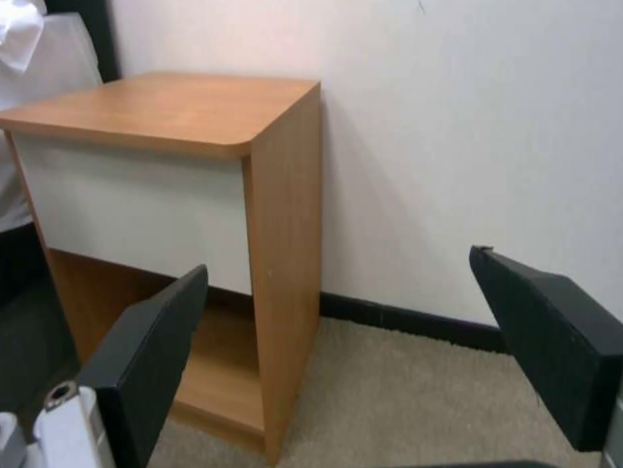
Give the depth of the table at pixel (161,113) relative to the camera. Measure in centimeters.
about 44.9 centimeters
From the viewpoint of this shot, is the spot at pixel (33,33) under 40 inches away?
yes
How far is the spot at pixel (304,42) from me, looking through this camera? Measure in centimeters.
about 62.1 centimeters
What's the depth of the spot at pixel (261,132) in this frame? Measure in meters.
about 0.382 meters
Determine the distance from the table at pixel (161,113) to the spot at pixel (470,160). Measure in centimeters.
about 53.8 centimeters
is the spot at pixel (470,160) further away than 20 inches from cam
yes
